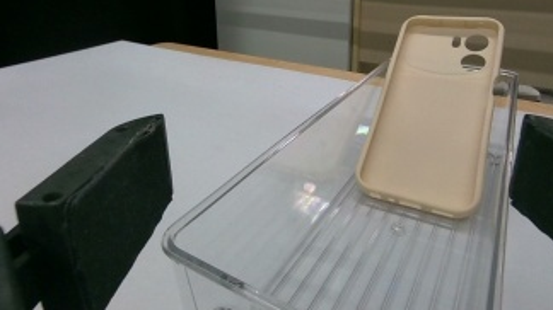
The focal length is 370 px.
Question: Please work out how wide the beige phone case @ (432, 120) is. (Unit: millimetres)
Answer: I'd put it at 79 millimetres.

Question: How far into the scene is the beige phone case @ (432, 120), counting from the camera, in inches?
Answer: Estimated at 10.6 inches.

